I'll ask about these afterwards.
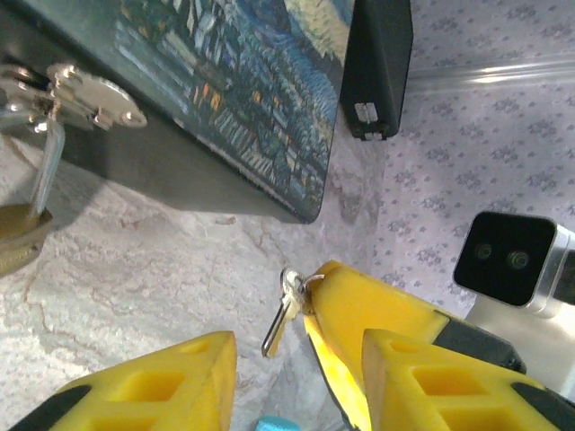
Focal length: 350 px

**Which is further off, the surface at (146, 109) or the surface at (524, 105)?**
The surface at (524, 105)

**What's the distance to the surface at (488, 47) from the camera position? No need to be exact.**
Roughly 69cm

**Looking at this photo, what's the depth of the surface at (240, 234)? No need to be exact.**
Roughly 28cm

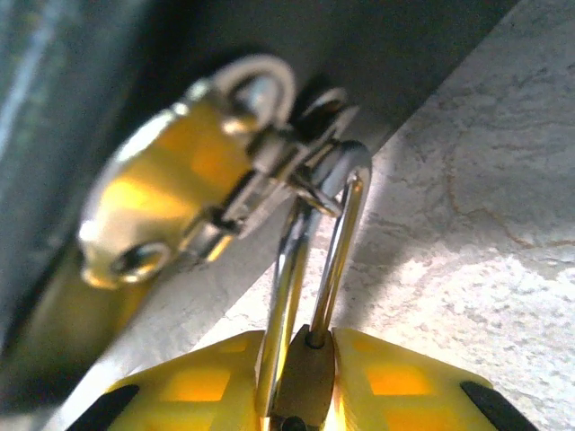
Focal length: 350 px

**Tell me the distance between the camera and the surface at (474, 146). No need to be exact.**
Roughly 9cm

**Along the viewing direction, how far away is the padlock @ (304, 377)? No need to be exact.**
Roughly 7cm

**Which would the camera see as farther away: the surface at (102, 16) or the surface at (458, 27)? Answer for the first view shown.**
The surface at (458, 27)

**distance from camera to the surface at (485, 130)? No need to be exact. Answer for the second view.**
Roughly 9cm

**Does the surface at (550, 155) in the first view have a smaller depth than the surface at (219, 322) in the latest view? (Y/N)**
N

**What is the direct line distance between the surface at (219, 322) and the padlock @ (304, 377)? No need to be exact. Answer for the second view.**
Roughly 6cm

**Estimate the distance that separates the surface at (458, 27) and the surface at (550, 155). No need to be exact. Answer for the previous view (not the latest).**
Roughly 30cm

